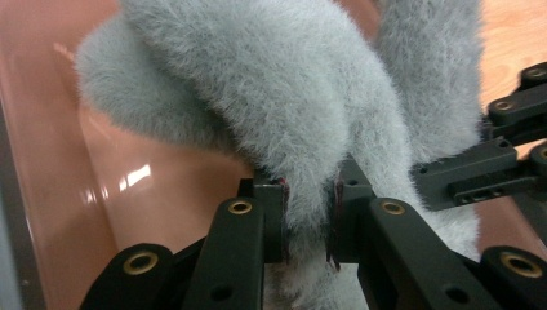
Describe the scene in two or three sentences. Black gripper jaws with brass-coloured fittings are closed around part of a fuzzy grey item, which may be a plush toy. Behind it is a shiny pinkish-brown container, with a light wood-toned surface at the upper right. Another black jointed mechanism reaches in from the right side.
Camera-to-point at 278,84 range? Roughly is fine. 8 centimetres
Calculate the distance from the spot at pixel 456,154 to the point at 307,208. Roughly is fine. 5 centimetres
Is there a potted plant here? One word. No
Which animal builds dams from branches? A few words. The beaver
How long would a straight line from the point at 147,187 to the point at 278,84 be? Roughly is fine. 12 centimetres
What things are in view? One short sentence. A fuzzy grey plush-like item, black gripper parts, a glossy pinkish container and a wood-toned surface are in view.
